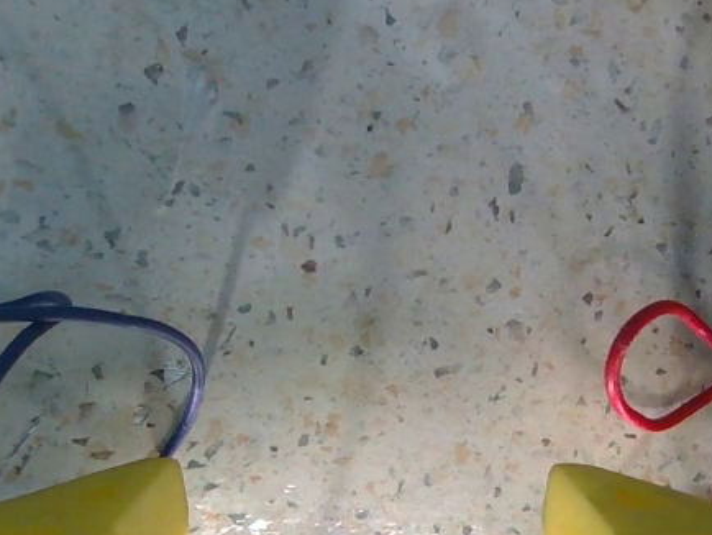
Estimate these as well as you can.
[INFO] proximity winner pixel (7, 176) vs pixel (691, 484): pixel (7, 176)
[INFO] Euclidean distance pixel (691, 484) to pixel (450, 516) (inches): 2.4
[INFO] sensor-to-pixel (187, 4) distance (inches): 3.7
[INFO] pixel (340, 61) distance from viewpoint (inches): 4.0
[INFO] pixel (76, 381) depth from viewpoint (inches): 3.8
[INFO] line length pixel (76, 381) to pixel (187, 4) (inches): 2.3
[INFO] pixel (474, 191) depth (from camera) (inches): 4.5
